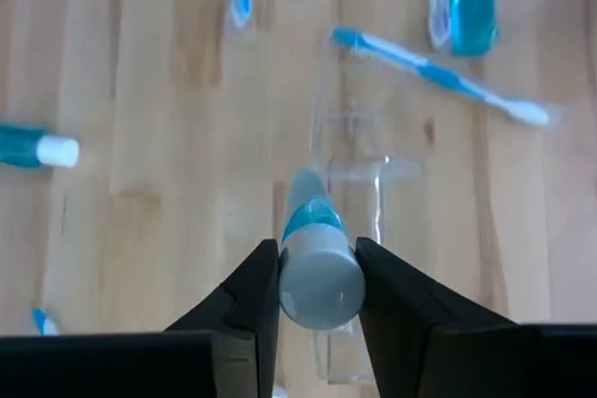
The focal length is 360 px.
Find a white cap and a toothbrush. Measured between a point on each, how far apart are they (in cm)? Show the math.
White cap: at (58, 149), depth ≈ 27.1 cm
Toothbrush: at (364, 44), depth ≈ 29.8 cm
Offset in the image plane ≈ 25.4 cm
Depth offset = 29.8 - 27.1 = 2.7 cm
Distance = √(offset in the image plane² + depth offset²) = √(25.4² + 2.7²) = 25.5 cm
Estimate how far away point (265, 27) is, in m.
0.303
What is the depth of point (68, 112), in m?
0.294
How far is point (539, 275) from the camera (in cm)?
28.3
